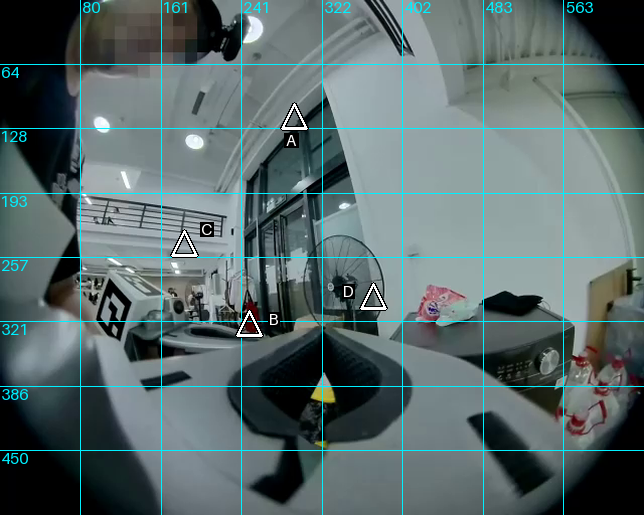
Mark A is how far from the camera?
2.66 m.

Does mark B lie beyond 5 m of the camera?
No.

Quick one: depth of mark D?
1.36 m.

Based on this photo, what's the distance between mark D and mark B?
2.32 m.

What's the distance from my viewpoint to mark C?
3.53 m.

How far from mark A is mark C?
4.51 m.

